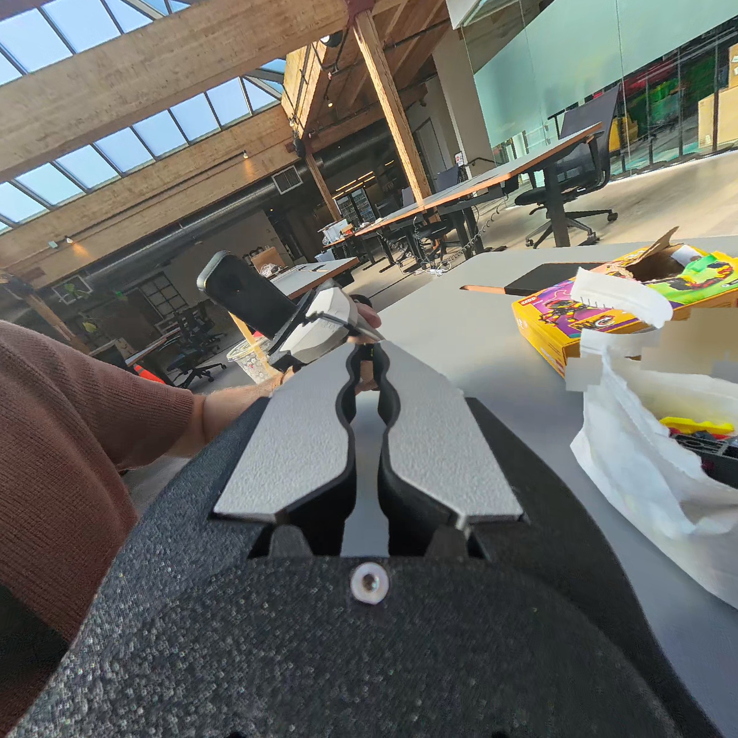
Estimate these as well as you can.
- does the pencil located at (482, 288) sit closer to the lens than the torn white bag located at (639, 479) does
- No.
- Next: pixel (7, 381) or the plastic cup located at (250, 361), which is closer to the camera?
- For pixel (7, 381) versus the plastic cup located at (250, 361), closer to the camera is pixel (7, 381).
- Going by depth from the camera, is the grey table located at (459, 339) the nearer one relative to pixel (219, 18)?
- Yes.
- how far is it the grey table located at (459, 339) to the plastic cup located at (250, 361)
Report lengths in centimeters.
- The distance of the grey table located at (459, 339) from the plastic cup located at (250, 361) is about 34.1 centimeters.
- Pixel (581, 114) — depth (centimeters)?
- From the viewpoint of this photo, pixel (581, 114) is 249.7 centimeters away.
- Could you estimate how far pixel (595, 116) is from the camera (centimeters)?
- From where the picture was taken, pixel (595, 116) is about 239.9 centimeters away.
